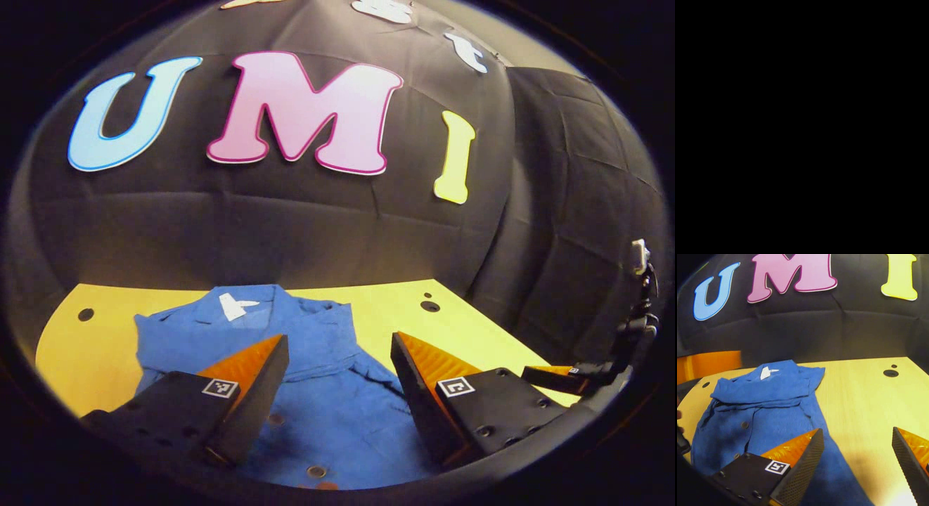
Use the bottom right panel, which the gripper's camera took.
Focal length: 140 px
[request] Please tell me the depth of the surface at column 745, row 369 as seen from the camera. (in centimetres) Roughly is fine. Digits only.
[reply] 68
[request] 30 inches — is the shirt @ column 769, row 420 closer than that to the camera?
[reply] yep
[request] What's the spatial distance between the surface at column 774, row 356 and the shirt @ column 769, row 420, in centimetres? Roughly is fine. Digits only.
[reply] 36
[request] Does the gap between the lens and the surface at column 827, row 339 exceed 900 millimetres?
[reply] nope
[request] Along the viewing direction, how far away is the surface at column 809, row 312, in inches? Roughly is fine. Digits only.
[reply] 18
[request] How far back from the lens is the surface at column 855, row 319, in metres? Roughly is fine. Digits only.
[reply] 0.44
